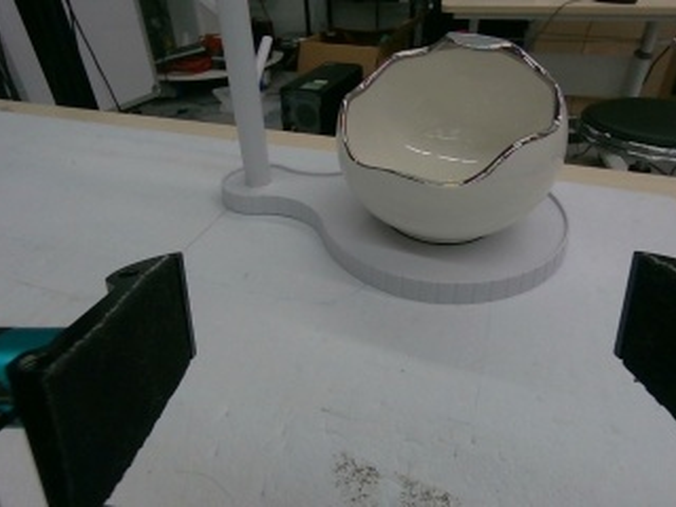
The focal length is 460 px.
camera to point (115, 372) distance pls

6.8 centimeters

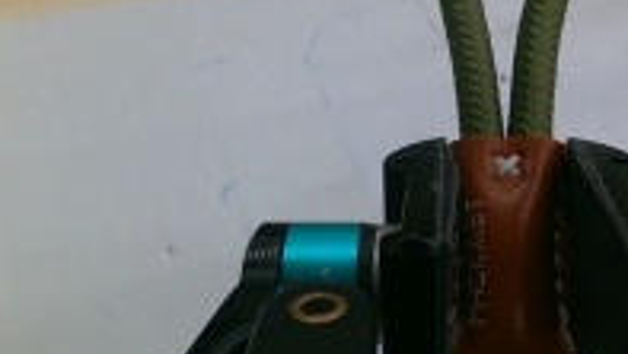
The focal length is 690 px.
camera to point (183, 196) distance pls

31.0 centimeters

